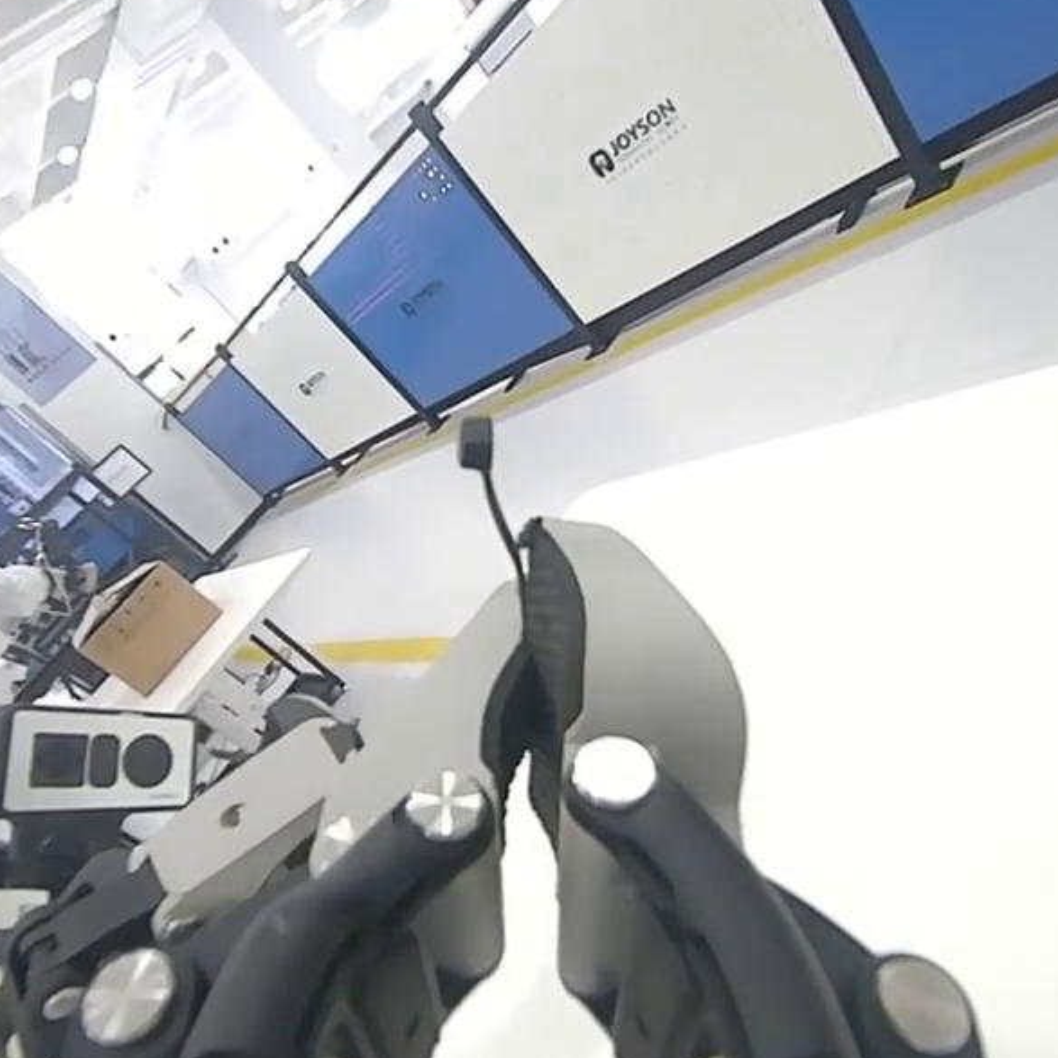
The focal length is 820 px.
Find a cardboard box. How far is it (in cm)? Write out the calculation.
Pixel: (146, 619)
Opposite edges: (101, 668), (185, 579)
Size in the image = √((185 - 101)² + (668 - 579)²) = 122 px
Real size ≈ 23.3 cm
Depth = focal length · real size / size in the image = 820 · 23.3 / 122 = 156.6 cm
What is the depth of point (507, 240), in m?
3.090
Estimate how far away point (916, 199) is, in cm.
221.5
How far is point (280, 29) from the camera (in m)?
4.898
